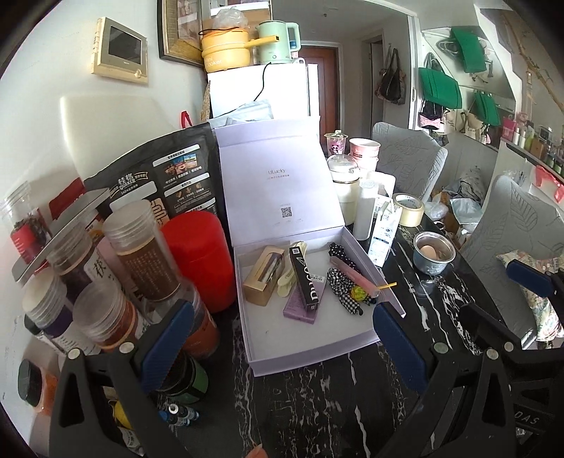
Q: I want to know how far the spot at (377,399) is from the camera. In cm, please.
A: 20.9 centimetres.
Q: How far is the spot at (377,399) located from the spot at (368,226)? In cm, please.
A: 34.7 centimetres.
Q: Which is the more faraway one, the spot at (188,184) or the spot at (427,144)?
A: The spot at (427,144).
Q: Looking at this photo, would you say the spot at (190,295) is nearer to the camera than the spot at (411,270)? Write 1 for yes and 0 for no.
A: 1
Q: For the log: distance between the spot at (188,184) and the spot at (190,295)? In cm, please.
A: 19.5 centimetres.
Q: How far back from the lens is the spot at (371,413)? In cm, please.
A: 19.5 centimetres.
Q: Is the spot at (368,226) at less than 60 centimetres from the camera? Write 1 for yes and 0 for no.
A: 1
